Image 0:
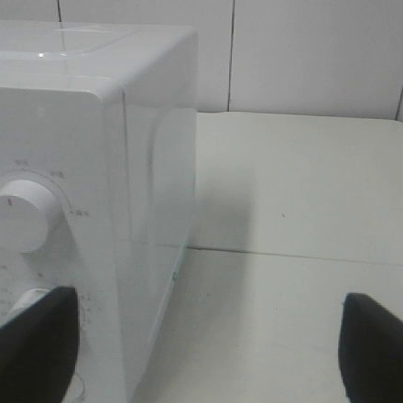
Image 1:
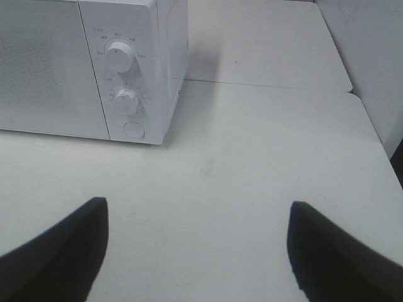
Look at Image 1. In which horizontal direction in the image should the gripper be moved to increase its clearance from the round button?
Right

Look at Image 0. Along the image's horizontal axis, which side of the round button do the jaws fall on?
Right

